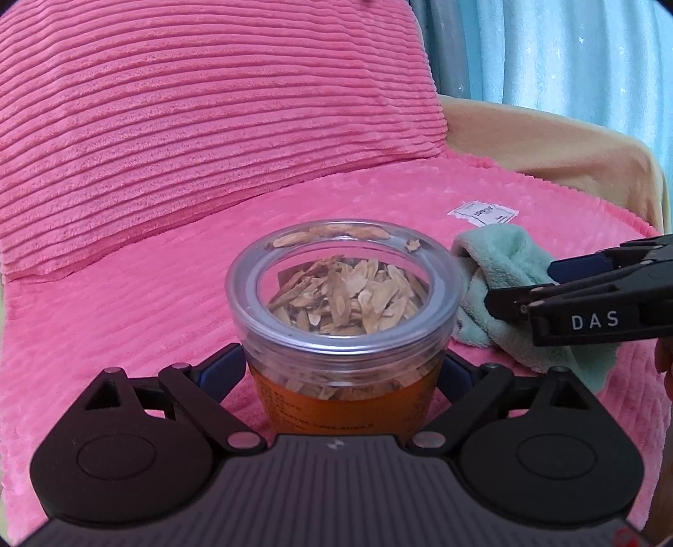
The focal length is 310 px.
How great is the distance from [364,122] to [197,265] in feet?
1.278

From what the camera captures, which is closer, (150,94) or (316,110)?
(150,94)

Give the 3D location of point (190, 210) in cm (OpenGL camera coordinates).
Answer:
(-19.7, 9.5, -37.7)

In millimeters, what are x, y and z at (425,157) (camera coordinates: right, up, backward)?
(178, 271, -633)

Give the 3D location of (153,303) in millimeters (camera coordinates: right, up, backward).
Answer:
(-163, -17, -242)

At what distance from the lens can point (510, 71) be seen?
23.39 inches

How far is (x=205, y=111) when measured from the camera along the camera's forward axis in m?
0.337

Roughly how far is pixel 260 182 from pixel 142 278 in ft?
0.728

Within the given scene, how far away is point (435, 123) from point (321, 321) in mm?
695

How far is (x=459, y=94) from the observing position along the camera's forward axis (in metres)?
0.708

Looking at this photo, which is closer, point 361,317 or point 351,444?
point 351,444

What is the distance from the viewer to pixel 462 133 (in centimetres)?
66.1

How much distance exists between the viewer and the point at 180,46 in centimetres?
28.0

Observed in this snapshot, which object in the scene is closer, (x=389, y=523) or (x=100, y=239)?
(x=389, y=523)

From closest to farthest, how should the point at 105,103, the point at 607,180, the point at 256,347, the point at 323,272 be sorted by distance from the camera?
the point at 256,347 → the point at 323,272 → the point at 105,103 → the point at 607,180

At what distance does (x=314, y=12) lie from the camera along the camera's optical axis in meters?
0.394

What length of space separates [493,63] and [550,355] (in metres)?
0.843

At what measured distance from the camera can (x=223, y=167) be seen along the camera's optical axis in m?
0.382

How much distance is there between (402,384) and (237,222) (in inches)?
12.76

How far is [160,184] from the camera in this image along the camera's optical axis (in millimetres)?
335

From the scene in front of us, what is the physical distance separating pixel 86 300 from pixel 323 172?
0.390 meters

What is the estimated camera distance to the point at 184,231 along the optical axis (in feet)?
1.191

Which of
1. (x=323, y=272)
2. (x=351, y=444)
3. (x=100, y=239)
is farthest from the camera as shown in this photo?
(x=100, y=239)
